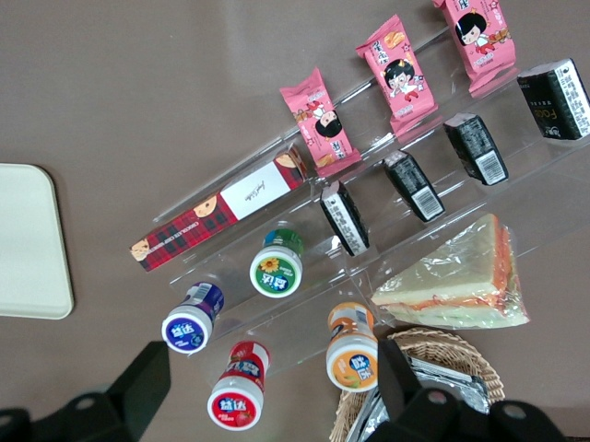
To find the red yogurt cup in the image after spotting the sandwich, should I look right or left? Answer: left
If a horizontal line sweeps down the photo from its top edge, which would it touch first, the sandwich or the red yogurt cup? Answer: the sandwich
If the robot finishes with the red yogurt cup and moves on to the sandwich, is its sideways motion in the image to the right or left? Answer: right
